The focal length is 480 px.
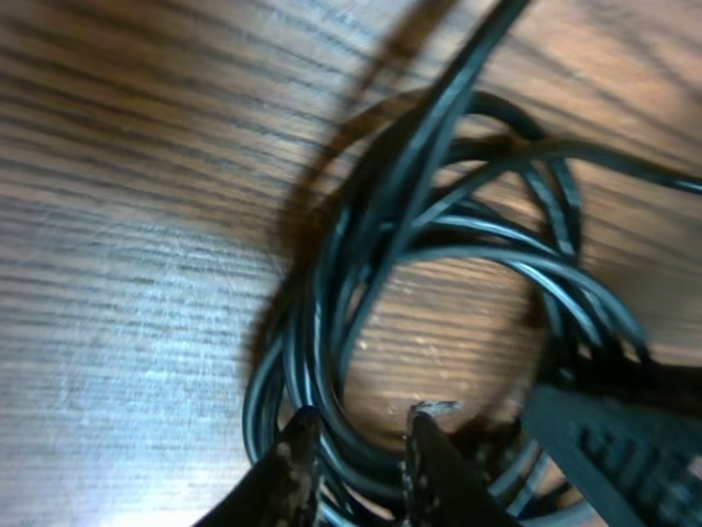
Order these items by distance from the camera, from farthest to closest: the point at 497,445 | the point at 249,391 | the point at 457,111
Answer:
the point at 497,445
the point at 249,391
the point at 457,111

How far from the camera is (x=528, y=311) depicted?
144 millimetres

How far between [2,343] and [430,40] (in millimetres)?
113

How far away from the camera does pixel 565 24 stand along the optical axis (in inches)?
4.11

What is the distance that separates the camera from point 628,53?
0.366ft

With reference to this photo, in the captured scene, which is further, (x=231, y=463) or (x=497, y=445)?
(x=497, y=445)

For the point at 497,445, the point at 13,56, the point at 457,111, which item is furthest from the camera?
the point at 497,445

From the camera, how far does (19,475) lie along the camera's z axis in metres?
0.123

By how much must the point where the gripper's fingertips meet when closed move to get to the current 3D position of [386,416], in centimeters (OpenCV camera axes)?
(0.8, 1.4, 5.3)

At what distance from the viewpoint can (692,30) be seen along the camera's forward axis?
11.3cm

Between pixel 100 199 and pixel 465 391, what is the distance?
0.117m

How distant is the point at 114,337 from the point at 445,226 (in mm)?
82

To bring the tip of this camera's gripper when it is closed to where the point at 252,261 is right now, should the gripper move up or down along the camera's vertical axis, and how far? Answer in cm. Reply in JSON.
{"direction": "up", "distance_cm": 3.4}

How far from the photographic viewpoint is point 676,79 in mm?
119

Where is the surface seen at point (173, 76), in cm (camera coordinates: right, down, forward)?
(-3.3, -3.5, 9.0)

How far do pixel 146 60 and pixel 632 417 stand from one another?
0.417 ft

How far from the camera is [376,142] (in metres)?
0.106

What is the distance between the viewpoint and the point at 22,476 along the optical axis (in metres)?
0.123

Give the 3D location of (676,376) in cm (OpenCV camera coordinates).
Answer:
(8.7, 3.0, 12.2)

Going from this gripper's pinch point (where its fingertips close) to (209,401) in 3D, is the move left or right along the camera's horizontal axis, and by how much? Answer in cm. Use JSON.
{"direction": "left", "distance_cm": 4.0}

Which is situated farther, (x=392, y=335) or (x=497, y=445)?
(x=497, y=445)

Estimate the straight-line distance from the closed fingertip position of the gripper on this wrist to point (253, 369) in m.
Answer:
0.043

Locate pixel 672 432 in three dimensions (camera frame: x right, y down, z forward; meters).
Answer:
(0.072, 0.038, 0.102)

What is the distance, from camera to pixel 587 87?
11.3cm

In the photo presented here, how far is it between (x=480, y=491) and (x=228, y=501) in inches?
1.30

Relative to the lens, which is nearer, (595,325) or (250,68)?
(250,68)

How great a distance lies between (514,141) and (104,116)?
9.0cm
